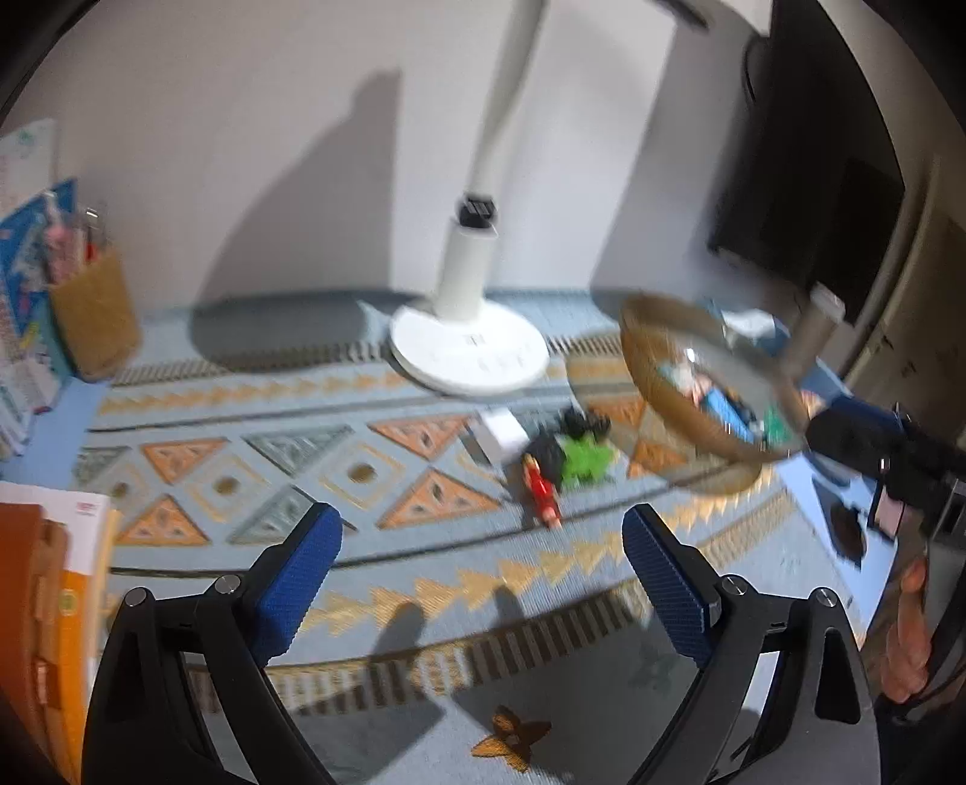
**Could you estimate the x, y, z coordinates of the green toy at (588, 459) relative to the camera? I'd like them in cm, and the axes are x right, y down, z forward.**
8.5, 4.2, 27.4

